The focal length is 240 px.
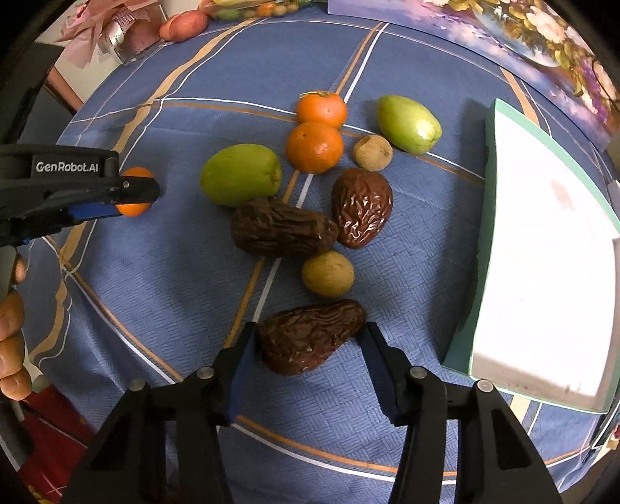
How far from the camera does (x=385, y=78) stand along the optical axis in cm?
16.0

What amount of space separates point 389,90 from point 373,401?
234 millimetres

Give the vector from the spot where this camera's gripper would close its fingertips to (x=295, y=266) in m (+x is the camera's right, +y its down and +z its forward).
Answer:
(-0.009, -0.036, 0.003)

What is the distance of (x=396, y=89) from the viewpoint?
156 millimetres

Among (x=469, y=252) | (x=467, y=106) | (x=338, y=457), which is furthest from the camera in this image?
(x=467, y=106)

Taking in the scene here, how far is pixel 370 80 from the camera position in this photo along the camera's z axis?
0.526ft

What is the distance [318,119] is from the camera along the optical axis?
131 mm

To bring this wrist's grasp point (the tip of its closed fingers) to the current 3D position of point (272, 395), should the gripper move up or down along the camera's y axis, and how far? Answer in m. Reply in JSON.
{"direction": "down", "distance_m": 0.035}

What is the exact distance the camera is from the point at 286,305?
0.420ft

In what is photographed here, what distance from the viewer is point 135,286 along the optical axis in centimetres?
13.9

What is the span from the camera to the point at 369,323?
0.11m

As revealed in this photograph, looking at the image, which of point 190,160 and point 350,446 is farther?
point 190,160

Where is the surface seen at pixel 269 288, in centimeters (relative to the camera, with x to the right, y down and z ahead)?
(-2.2, 1.2, 13.1)

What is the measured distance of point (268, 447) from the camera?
10.8 cm

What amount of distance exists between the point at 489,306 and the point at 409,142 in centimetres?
11.4

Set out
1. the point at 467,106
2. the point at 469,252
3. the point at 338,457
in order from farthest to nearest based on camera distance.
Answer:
1. the point at 467,106
2. the point at 469,252
3. the point at 338,457

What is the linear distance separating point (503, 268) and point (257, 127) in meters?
0.20

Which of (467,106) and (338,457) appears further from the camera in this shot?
(467,106)

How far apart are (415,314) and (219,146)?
0.18 m

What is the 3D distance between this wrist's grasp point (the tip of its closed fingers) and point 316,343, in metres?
0.03

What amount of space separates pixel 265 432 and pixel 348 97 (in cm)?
24.5

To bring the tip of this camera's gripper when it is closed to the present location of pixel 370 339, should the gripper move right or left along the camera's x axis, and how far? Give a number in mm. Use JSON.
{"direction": "right", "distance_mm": 27}

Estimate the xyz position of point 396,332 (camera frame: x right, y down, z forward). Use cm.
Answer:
(4.8, 3.6, 12.0)

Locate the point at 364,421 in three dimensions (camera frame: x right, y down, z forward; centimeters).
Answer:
(3.1, 8.6, 10.9)

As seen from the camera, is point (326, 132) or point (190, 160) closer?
point (326, 132)

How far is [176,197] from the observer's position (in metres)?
0.15
